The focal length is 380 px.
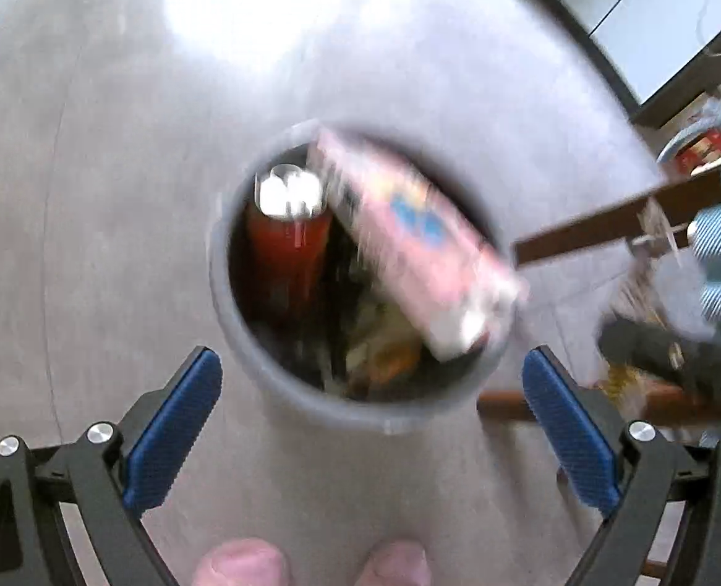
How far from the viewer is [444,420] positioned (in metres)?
0.476

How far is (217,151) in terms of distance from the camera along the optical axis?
50.4 centimetres

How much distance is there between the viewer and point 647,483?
0.050 meters

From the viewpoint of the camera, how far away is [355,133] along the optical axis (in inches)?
12.07

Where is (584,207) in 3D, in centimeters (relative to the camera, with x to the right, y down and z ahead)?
(46.9, -17.2, 68.9)

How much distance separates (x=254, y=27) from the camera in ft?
1.977

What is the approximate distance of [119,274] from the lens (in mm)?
417

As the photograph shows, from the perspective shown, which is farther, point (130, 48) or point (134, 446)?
point (130, 48)

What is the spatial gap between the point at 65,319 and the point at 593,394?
1.721 ft

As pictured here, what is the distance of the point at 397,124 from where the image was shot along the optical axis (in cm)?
60.8

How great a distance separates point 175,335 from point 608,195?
89.8 cm

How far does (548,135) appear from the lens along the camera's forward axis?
0.732 metres

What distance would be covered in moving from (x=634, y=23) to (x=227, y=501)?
1507mm

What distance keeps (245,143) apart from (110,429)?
529 millimetres

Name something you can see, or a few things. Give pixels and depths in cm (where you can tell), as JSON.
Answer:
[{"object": "pink box", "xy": [420, 237]}, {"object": "red can", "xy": [287, 243]}, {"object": "grey round bin", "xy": [222, 262], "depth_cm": 26.1}]

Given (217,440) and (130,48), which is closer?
(217,440)

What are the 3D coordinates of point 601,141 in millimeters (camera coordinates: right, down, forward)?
(633, -388, 804)

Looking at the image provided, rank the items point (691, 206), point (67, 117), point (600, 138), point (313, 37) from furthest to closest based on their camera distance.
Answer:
point (600, 138), point (313, 37), point (67, 117), point (691, 206)
